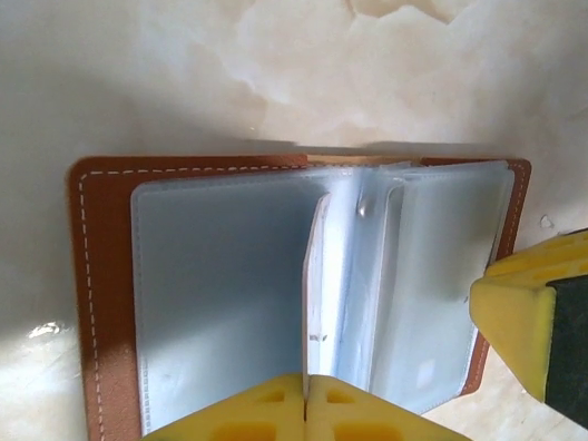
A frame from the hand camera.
What's the range from the camera to pixel (554, 378)?
[A] 12 centimetres
[B] 21 centimetres
Answer:
A
Which one's nearer, pixel (316, 43) or pixel (386, 369)?
[A] pixel (386, 369)
[B] pixel (316, 43)
Answer:
B
Where along the depth axis is pixel (136, 25), counting from the camera?
[A] 43 centimetres
[B] 9 centimetres
[C] 20 centimetres
Answer:
B
Report the depth value at pixel (333, 294).
[A] 31 centimetres
[B] 13 centimetres
[C] 20 centimetres
Answer:
B
